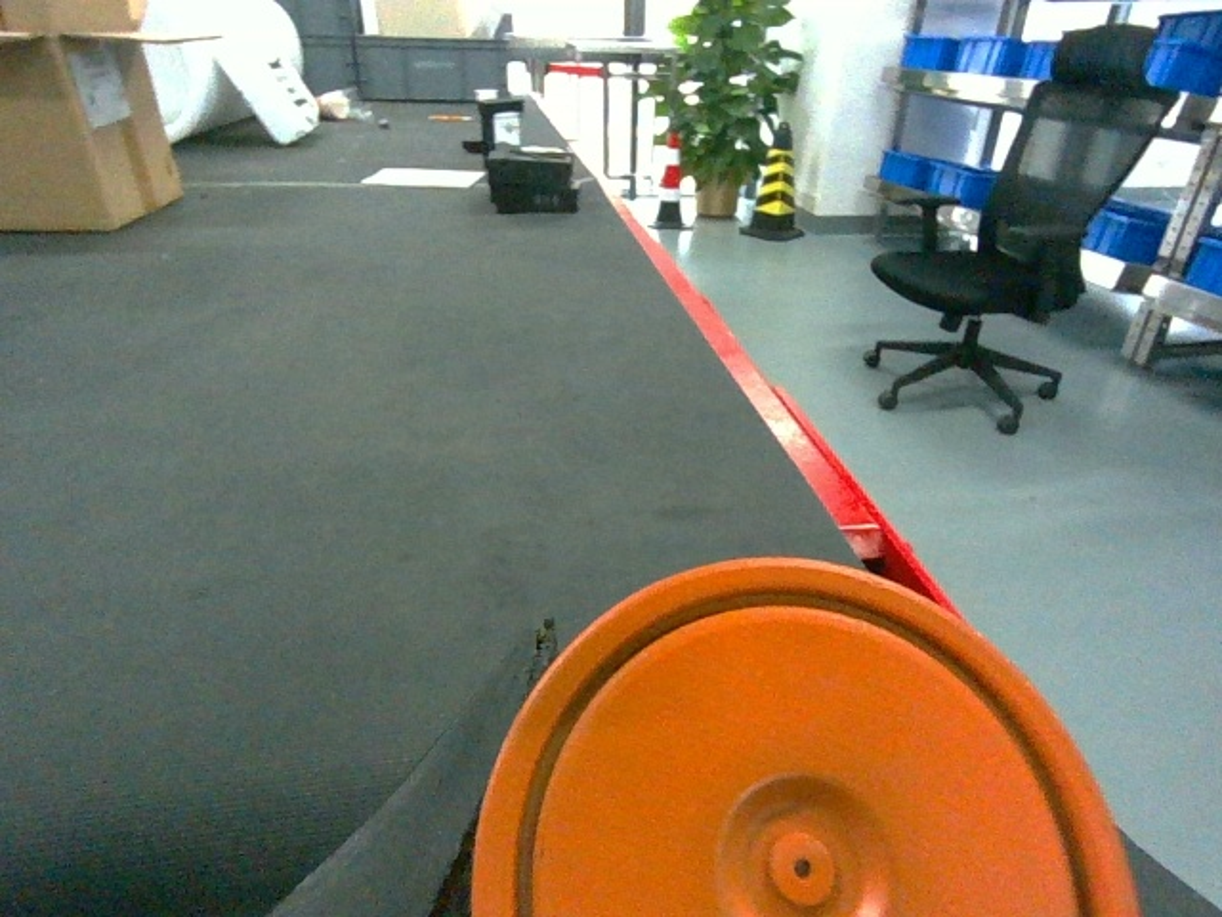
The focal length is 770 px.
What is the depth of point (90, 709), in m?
0.370
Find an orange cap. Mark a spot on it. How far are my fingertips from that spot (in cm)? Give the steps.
Where the fingertips would meet: pixel (693, 650), depth ≈ 10.1 cm
Orange cap: pixel (802, 765), depth ≈ 7.2 cm
Ahead = object depth − fingertip depth = 7.2 − 10.1 = -2.9 cm
Right of the fingertips ≈ 0.8 cm
Down from the fingertips ≈ 0.4 cm
Distance = √(ahead² + right² + down²) = √((-2.9)² + 0.8² + 0.4²) = 3.0 cm
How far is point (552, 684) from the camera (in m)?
0.071
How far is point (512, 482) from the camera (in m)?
0.562
